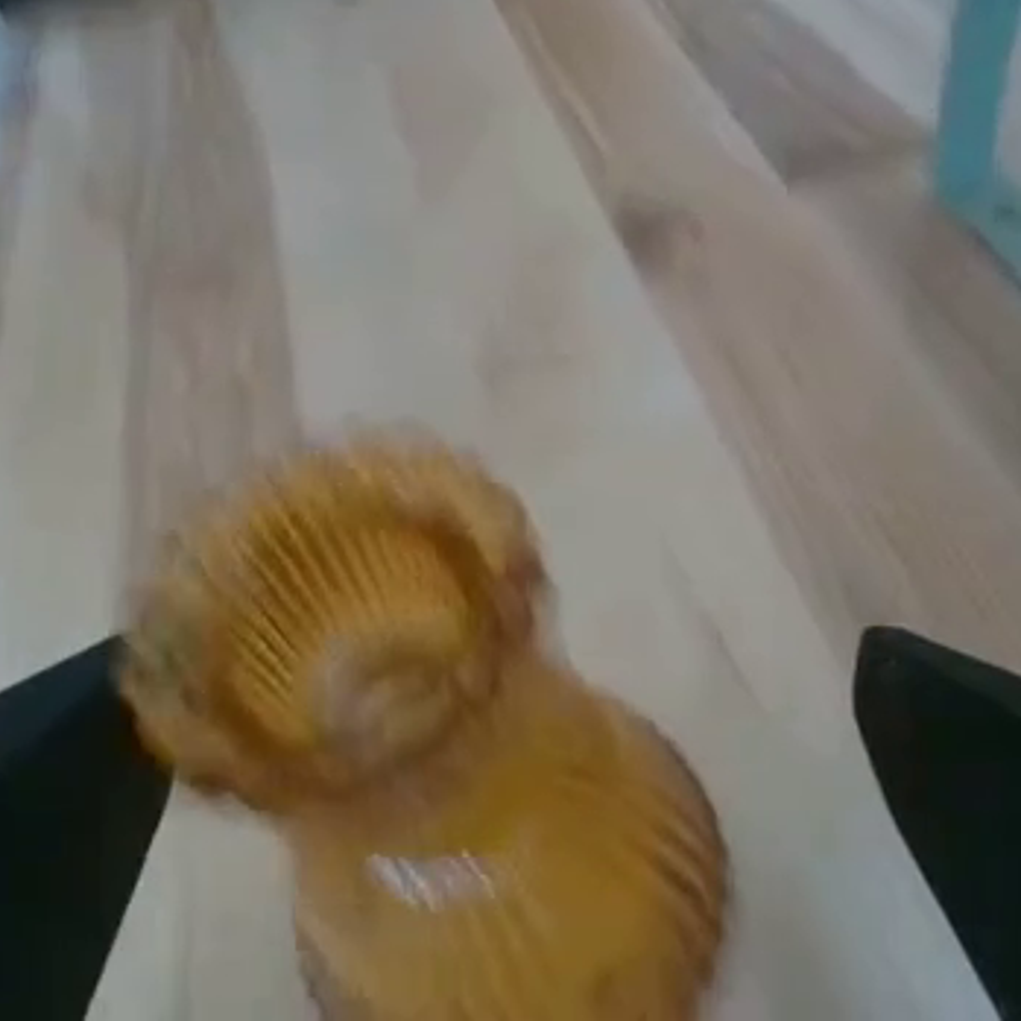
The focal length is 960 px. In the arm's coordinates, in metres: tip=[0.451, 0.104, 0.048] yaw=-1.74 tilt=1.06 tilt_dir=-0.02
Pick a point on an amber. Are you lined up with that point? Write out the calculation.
Amber: pixel (355, 697)
Going straight down, the gripper lands at: (597, 843)
Gap right in the picture ≈ -0.016 m
Gap up in the picture ≈ -0.009 m (as if seen from straight overhead; perspective puts the point's pixel above the landing spot)
Picture right, in the arm's axes = (cos(yaw), sin(yaw)) = (cos(-1.74), sin(-1.74)) = (-0.168, -0.986)
Picture up, in the arm's axes = (-sin(yaw), cos(yaw)) = (0.986, -0.168)
Move = gap right × picture right + gap up × picture up = -0.016 × (-0.168, -0.986) + (-0.009) × (0.986, -0.168) = (-0.006, 0.017) m
Target = tip + move = (0.451, 0.104) + (-0.006, 0.017) = (0.445, 0.121) m
Distance to move = √((-0.006)² + 0.017²) = 0.018 m
Lined up (within 0.02 m)? 0.018 < 0.02, so yes
